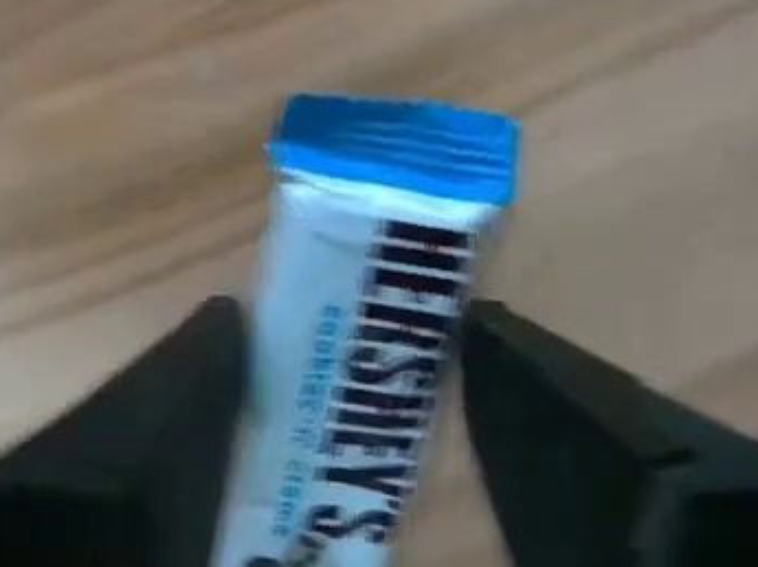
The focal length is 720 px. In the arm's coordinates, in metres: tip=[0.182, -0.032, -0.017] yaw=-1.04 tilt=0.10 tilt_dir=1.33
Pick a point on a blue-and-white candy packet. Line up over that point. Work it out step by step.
Blue-and-white candy packet: at (376, 315)
Where the gripper would land: (360, 325)
Error right in the picture ≈ 0.002 m
Error up in the picture ≈ 0.009 m
Picture right, in the arm's axes = (cos(yaw), sin(yaw)) = (cos(-1.04), sin(-1.04)) = (0.506, -0.862)
Picture up, in the arm's axes = (-sin(yaw), cos(yaw)) = (0.862, 0.506)
Move = error right · picture right + error up · picture up = 0.002 · (0.506, -0.862) + 0.009 · (0.862, 0.506) = (0.009, 0.003) m
Target = tip + move = (0.182, -0.032) + (0.009, 0.003) = (0.191, -0.029) m
Distance to move = √(0.009² + 0.003²) = 0.009 m
Lined up to begin with (within 0.02 m)? 0.009 < 0.02, so yes
